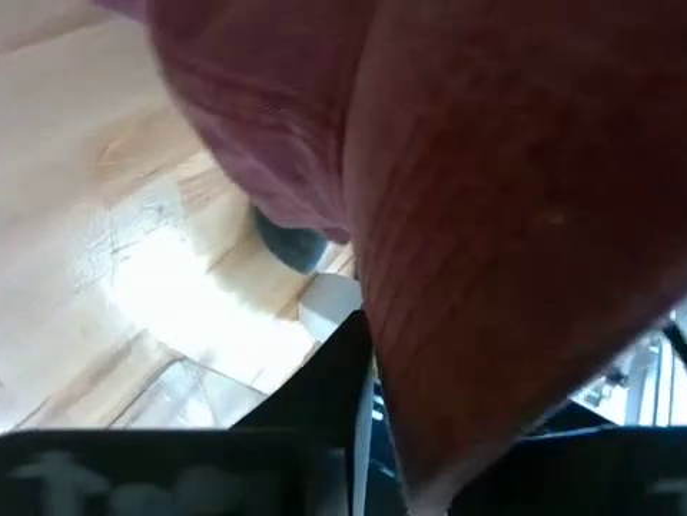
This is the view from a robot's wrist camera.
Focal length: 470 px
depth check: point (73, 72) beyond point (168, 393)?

No

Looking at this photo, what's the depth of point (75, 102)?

0.205 meters

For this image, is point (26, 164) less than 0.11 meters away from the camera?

No

